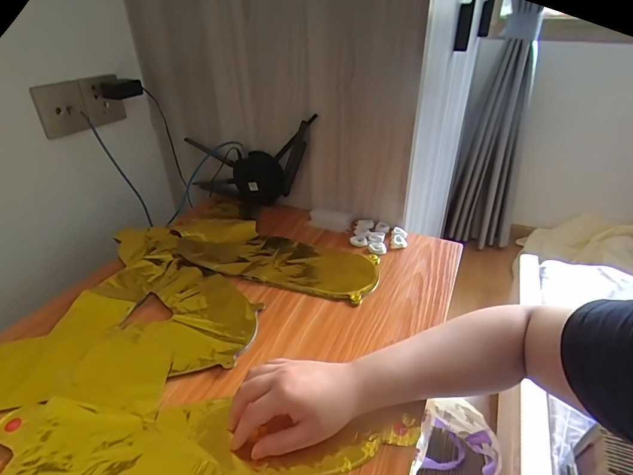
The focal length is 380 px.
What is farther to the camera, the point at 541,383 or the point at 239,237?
the point at 239,237

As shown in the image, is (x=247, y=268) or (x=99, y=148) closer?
(x=247, y=268)

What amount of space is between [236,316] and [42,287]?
46.0 centimetres

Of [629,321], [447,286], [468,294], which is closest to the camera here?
[629,321]

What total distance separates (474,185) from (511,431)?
1.22 m

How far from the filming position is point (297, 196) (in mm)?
795

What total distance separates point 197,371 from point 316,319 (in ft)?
0.56

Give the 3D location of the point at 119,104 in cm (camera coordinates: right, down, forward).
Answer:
(-40.2, -27.1, 76.5)

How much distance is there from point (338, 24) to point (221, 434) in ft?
1.99

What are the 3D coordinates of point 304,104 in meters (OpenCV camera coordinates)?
(-0.021, -0.243, 0.690)

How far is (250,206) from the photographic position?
0.79 meters

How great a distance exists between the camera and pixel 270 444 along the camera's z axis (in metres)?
0.37

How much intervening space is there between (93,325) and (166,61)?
20.76 inches

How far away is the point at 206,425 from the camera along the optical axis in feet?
1.34

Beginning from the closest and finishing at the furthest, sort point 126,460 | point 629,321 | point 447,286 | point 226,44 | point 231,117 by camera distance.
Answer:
1. point 629,321
2. point 126,460
3. point 447,286
4. point 226,44
5. point 231,117

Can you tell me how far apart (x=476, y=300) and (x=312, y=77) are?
135.4 centimetres

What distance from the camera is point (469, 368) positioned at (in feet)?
1.36

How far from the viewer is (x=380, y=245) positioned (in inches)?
26.90

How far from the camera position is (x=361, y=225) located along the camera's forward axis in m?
0.73

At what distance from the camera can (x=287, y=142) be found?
29.23 inches

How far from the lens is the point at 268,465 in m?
0.37

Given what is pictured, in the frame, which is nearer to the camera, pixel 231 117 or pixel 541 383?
pixel 541 383

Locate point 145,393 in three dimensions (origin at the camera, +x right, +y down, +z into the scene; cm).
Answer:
(-19.9, 18.1, 43.6)
